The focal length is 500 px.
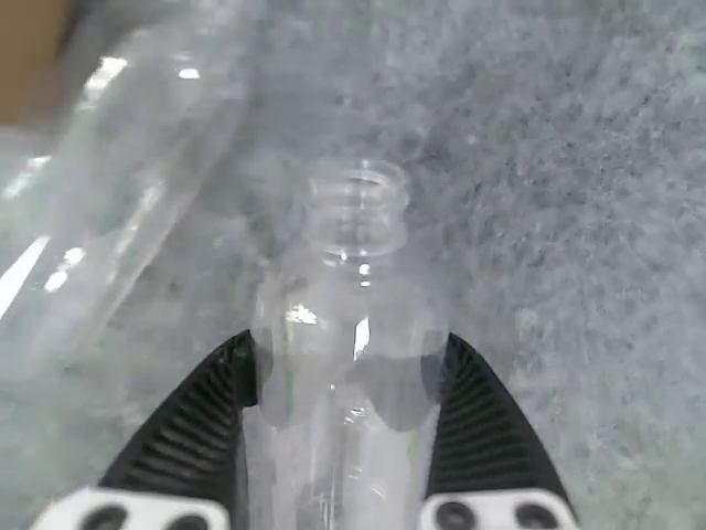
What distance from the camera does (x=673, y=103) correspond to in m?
0.165

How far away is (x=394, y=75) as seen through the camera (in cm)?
15.5

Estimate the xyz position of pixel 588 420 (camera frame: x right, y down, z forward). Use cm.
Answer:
(8.7, 5.9, 19.3)

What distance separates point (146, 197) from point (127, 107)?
2.7cm

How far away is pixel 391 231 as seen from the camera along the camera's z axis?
0.148 m

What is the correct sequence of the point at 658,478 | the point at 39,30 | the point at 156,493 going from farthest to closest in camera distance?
the point at 658,478 > the point at 39,30 > the point at 156,493

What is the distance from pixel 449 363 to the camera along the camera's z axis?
120 mm

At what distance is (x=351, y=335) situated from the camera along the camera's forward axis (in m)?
0.138

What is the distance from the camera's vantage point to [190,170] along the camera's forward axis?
6.15 inches

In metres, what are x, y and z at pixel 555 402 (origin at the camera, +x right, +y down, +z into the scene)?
(0.073, 0.052, 0.189)

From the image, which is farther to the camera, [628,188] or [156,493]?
[628,188]

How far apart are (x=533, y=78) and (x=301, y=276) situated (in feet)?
0.316

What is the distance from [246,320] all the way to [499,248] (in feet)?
0.296

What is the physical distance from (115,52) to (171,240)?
0.057 meters

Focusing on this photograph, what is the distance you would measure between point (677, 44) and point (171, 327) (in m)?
0.190

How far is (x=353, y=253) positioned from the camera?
14.4 cm

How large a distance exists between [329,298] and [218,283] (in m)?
0.046

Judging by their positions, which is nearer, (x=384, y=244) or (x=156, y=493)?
(x=156, y=493)

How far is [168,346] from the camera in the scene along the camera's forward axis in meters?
0.170

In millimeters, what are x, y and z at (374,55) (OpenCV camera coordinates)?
(4, -64, 153)

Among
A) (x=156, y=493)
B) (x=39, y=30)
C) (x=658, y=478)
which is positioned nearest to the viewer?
(x=156, y=493)

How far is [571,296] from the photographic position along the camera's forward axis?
17.9 cm
